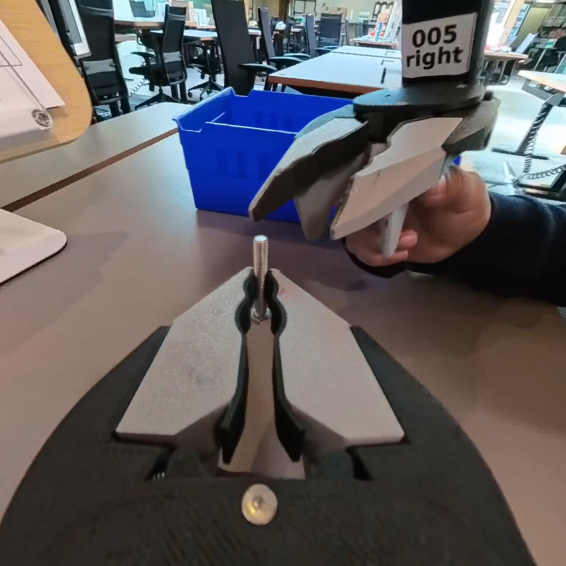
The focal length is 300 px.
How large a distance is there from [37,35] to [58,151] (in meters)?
0.306

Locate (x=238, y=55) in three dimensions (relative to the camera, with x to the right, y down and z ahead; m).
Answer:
(-0.307, -1.482, 2.009)

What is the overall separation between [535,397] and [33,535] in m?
0.279

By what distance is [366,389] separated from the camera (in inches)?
2.95

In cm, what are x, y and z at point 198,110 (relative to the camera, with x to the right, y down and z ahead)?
(-10.3, -20.3, 35.7)

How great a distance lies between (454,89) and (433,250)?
0.342ft

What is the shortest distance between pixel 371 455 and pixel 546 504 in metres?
0.180

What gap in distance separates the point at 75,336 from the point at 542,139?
16.416 feet

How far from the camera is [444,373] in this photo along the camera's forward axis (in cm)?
22.2

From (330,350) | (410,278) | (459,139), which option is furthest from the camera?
(410,278)

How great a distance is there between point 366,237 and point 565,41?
761.6 cm

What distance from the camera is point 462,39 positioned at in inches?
7.13

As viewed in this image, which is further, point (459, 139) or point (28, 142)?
point (28, 142)

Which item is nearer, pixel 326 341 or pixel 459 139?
pixel 326 341

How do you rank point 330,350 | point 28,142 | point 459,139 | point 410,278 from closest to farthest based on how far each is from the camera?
point 330,350 → point 459,139 → point 28,142 → point 410,278

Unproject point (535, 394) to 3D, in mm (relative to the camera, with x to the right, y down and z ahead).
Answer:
(175, 80, 218)

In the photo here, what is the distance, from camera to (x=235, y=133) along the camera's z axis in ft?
0.990

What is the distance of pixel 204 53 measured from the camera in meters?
4.021

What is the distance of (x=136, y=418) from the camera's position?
0.209 feet

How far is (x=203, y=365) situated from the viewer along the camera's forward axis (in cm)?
7.9

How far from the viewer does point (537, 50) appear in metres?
5.372

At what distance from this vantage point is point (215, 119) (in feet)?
1.353

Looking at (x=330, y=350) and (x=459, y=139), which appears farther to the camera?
(x=459, y=139)
